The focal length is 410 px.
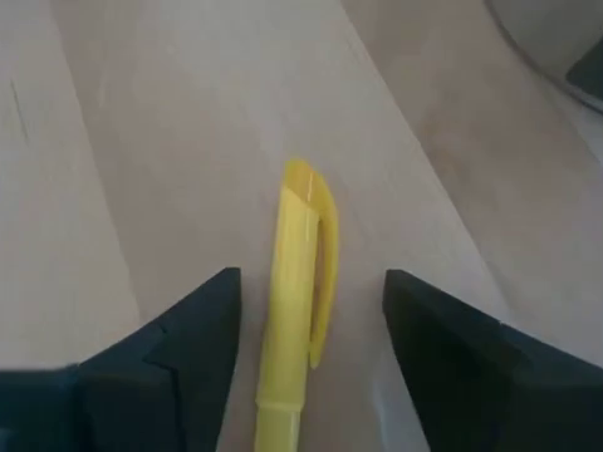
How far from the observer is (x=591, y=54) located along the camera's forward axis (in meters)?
0.120

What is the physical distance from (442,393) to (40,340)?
0.097 meters

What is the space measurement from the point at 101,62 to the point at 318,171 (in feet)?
0.253

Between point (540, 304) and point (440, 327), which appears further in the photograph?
point (540, 304)

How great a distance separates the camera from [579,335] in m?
0.109

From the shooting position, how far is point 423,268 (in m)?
0.111

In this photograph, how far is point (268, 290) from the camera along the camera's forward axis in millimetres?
107

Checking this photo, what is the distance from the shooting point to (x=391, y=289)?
10.4 cm

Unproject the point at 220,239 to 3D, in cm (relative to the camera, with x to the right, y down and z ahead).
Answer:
(-2.2, 0.4, 11.0)

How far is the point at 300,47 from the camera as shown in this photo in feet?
0.423

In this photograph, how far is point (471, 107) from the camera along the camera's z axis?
126 mm

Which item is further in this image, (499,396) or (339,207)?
(339,207)

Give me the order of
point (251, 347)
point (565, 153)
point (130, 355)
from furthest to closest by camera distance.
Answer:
point (565, 153) → point (251, 347) → point (130, 355)

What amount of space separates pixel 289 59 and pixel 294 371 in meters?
0.092

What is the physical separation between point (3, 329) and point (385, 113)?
0.121 meters

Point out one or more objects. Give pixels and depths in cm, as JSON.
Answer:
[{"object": "yellow pen", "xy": [299, 313], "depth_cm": 10.0}]

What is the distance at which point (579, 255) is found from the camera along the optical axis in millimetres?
115

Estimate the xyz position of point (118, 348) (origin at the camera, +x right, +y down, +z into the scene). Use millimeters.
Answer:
(-29, 19, 62)
